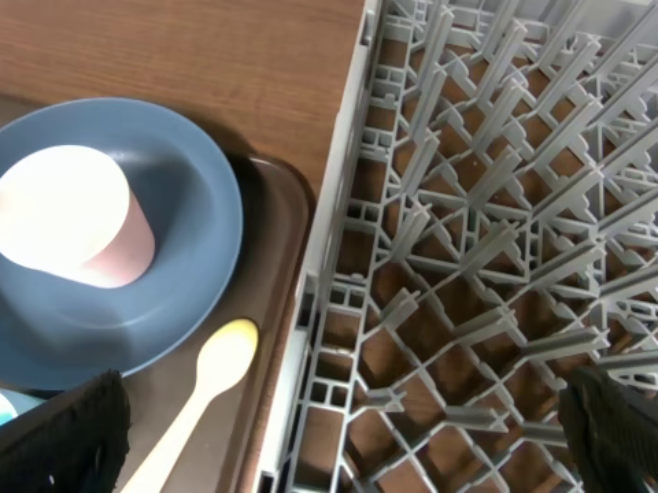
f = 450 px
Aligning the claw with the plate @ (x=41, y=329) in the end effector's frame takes 8.0 inches left and 4.2 inches down.
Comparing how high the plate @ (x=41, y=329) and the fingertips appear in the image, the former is higher.
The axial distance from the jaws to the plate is 7.0 inches.
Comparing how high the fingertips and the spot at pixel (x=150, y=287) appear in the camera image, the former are lower.
